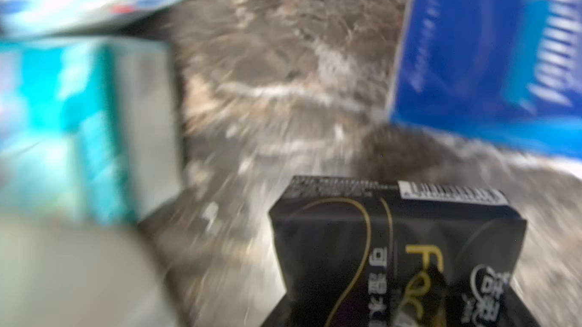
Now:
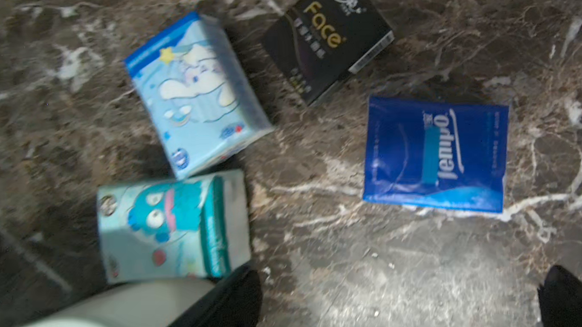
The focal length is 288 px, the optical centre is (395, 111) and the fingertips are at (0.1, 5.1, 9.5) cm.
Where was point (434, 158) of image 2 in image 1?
[530, 59]
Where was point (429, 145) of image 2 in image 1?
[527, 34]
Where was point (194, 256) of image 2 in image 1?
[60, 183]
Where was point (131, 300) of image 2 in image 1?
out of view
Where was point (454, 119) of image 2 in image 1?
out of view
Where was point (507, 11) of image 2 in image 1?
out of view
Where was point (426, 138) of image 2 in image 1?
[524, 19]
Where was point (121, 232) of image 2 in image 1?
out of view
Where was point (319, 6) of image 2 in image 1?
out of view
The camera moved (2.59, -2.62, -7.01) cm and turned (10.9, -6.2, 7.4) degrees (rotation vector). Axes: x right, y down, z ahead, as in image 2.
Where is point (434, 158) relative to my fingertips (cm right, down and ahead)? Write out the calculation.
Same point in image 1: (530, 59)
Lens distortion: small
With the camera's turn undone = (530, 59) rotated by (-10.9, 6.2, -7.4) degrees = (562, 93)
Shift in x = 562 - 434 = 128 px
Pixels from centre = 562 - 395 = 167 px
Depth = (focal length × move right - pixels from centre × move ahead) / shift = (288 × 2.59 - 167 × (-7.01)) / 128 = (745.92 - (-1170.67)) / 128 = 1916.59 / 128 = 15.0 cm
Right of the camera ≈ 2.0 cm
Down from the camera ≈ 2.3 cm
From the fingertips = (right, down, depth) - fingertips = (2.0, 2.3, 15.0) - (0.1, 5.1, 9.5) = (1.9, -2.8, 5.5) cm
Between the fingers? no
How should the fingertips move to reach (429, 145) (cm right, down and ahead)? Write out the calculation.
Same point in image 1: (527, 34)
Lens distortion: small
With the camera's turn undone = (527, 34) rotated by (-10.9, 6.2, -7.4) degrees = (553, 69)
Shift in x = 553 - 429 = 124 px
Pixels from centre = 553 - 395 = 158 px
Depth = (focal length × move right - pixels from centre × move ahead) / shift = (288 × 2.59 - 158 × (-7.01)) / 124 = (745.92 - (-1107.58)) / 124 = 1853.5 / 124 = 14.9 cm
Right of the camera = (x - centre x) × depth / focal length = (429 - 395) × 14.9 / 288 = 1.8 cm
Down from the camera = (y - centre y) × depth / focal length = (145 - 111) × 14.9 / 288 = 1.8 cm
From the fingertips = (right, down, depth) - fingertips = (1.8, 1.8, 14.9) - (0.1, 5.1, 9.5) = (1.7, -3.3, 5.4) cm
Between the fingers? no
